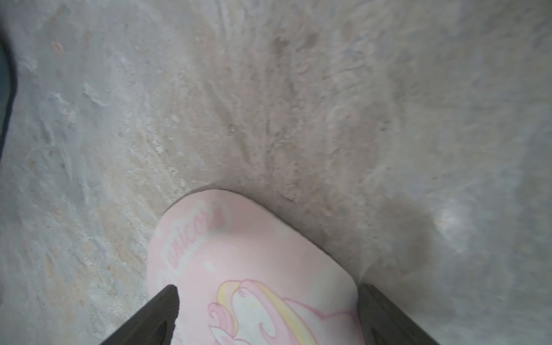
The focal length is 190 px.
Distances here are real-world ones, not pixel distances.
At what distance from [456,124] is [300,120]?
0.05 m

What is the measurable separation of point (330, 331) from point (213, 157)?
3.70 inches

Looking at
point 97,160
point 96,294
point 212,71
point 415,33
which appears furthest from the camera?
point 96,294

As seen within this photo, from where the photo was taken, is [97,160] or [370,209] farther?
[97,160]

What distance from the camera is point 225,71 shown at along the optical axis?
0.292ft

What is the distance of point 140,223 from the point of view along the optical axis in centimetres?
13.7

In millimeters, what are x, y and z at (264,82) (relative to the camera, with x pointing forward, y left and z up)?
(84, 2, 40)

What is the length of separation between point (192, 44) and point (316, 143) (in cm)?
7.3

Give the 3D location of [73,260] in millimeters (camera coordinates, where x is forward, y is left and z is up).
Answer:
(185, 187, -70)

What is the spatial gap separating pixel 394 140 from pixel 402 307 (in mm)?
67

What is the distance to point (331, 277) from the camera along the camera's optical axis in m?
0.09

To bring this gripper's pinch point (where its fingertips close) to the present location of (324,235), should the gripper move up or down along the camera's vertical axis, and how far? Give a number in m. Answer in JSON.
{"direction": "up", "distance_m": 0.027}

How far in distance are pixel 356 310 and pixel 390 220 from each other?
0.04 metres

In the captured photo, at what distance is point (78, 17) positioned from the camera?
0.365 ft

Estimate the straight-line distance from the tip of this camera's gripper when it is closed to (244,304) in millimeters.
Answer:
18

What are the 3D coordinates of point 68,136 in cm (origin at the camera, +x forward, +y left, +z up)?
(14.1, 14.6, 3.1)

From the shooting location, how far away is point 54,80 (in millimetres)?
131

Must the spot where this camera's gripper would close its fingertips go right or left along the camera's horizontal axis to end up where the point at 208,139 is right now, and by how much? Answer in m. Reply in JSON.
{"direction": "left", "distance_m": 0.032}

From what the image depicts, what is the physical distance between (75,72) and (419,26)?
183 millimetres

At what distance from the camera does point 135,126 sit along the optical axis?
0.383 feet

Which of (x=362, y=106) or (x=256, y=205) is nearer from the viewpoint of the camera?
(x=362, y=106)

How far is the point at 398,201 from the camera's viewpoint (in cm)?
7.6

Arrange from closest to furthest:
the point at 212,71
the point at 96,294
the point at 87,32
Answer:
the point at 212,71 < the point at 87,32 < the point at 96,294

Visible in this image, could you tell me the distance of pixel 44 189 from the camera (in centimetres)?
17.1

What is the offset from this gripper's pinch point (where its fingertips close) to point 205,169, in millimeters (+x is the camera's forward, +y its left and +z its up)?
(11, 35, 57)

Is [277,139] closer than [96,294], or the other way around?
[277,139]

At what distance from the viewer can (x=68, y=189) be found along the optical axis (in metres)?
0.16
